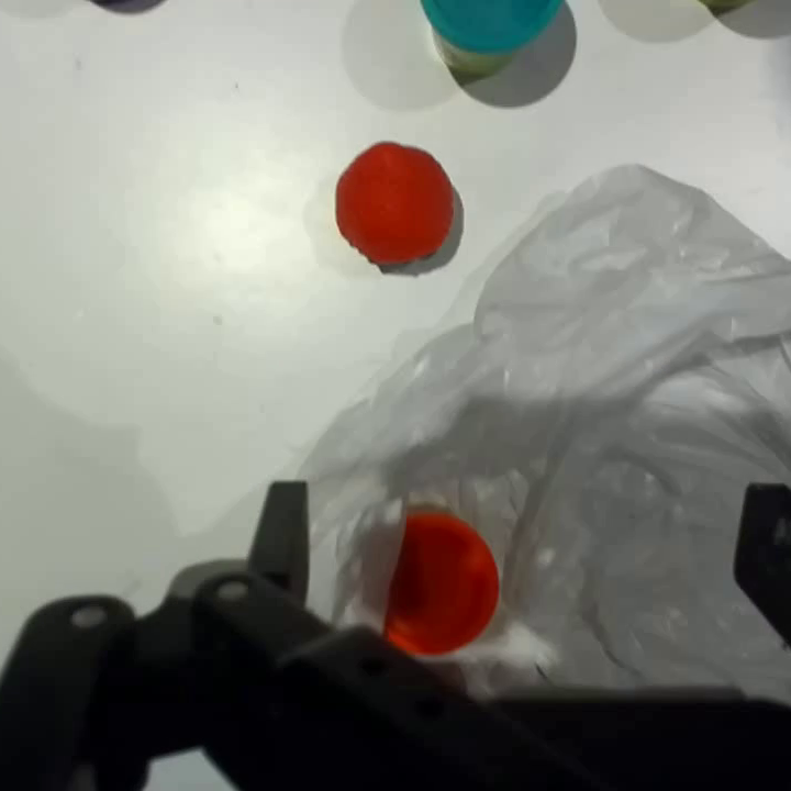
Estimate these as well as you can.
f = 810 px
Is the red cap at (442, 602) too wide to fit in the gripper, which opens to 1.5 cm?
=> yes
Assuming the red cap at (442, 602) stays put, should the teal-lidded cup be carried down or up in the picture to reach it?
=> down
